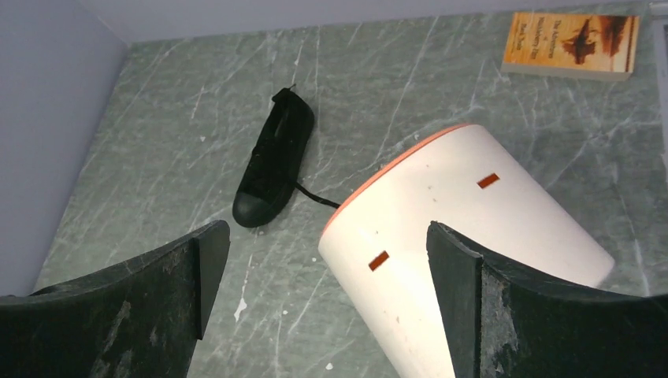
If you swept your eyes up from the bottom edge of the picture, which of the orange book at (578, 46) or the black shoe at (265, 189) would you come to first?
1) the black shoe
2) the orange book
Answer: 1
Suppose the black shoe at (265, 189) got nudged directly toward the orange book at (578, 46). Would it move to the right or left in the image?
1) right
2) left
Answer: 1
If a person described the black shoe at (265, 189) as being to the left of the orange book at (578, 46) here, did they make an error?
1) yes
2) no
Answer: 2
